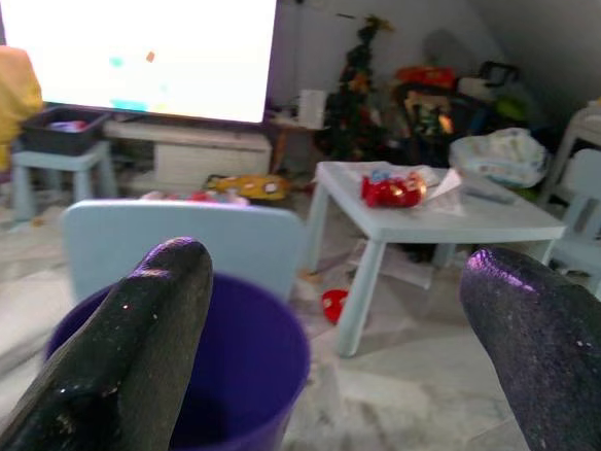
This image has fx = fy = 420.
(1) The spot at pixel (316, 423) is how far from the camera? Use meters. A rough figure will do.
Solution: 1.05 meters, roughly.
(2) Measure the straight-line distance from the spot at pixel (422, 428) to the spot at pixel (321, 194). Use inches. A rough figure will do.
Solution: Close to 31 inches.
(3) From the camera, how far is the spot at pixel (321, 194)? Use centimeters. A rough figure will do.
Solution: I'd estimate 148 centimeters.
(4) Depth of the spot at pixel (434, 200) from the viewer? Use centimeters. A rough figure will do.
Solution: Maybe 129 centimeters.
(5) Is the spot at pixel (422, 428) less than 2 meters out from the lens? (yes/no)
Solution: yes
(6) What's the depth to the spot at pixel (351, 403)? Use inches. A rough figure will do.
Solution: Close to 44 inches.
